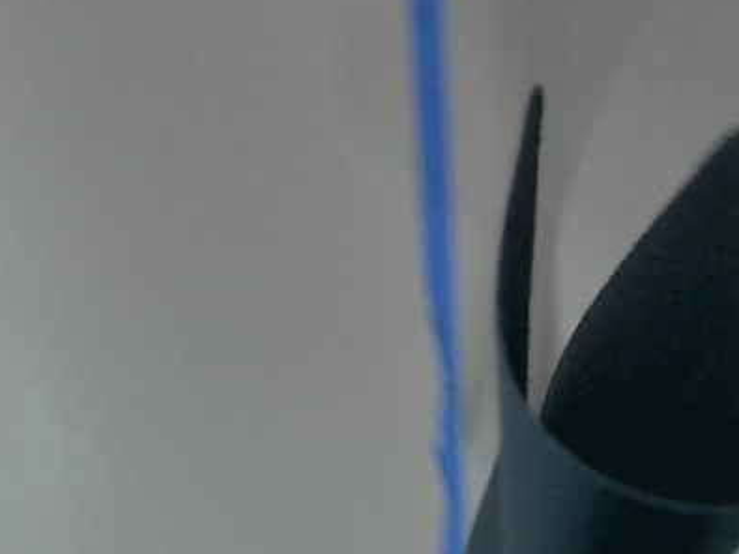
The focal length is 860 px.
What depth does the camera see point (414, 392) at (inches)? 11.6
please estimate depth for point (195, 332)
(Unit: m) 0.319
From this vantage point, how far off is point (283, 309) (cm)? 30.2
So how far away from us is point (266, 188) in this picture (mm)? 288
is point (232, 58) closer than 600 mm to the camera yep
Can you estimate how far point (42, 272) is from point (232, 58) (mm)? 120
